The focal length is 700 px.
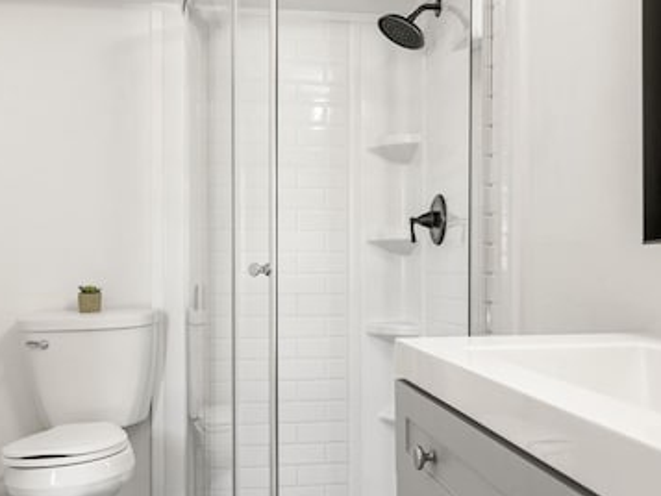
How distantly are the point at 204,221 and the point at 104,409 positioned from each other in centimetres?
78

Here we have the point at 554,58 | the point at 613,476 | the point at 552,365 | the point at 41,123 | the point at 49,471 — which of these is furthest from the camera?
the point at 41,123

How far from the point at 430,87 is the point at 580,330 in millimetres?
785

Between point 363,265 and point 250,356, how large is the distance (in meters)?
0.42

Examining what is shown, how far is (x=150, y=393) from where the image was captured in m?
2.55

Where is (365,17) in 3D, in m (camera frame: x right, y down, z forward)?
(0.10, -0.63, 1.95)

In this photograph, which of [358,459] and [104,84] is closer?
[358,459]

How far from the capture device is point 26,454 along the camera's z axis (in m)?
1.98

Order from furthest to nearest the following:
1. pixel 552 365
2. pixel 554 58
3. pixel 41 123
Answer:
pixel 41 123, pixel 554 58, pixel 552 365

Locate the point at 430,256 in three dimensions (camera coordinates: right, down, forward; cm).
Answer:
(28, 2, 195)

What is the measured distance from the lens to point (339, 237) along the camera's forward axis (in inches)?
76.9

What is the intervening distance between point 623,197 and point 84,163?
6.40ft

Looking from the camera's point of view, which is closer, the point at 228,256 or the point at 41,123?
the point at 228,256

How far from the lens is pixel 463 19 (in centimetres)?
194

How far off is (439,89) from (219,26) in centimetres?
68

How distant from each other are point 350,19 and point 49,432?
156cm

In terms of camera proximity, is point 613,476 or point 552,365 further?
point 552,365

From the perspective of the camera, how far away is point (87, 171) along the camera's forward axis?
263 centimetres

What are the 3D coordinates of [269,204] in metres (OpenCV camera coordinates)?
(-0.17, -0.12, 1.99)

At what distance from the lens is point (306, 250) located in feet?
6.47

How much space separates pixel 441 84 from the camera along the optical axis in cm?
193

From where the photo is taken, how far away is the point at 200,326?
2.20 metres

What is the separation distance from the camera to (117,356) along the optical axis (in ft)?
7.89
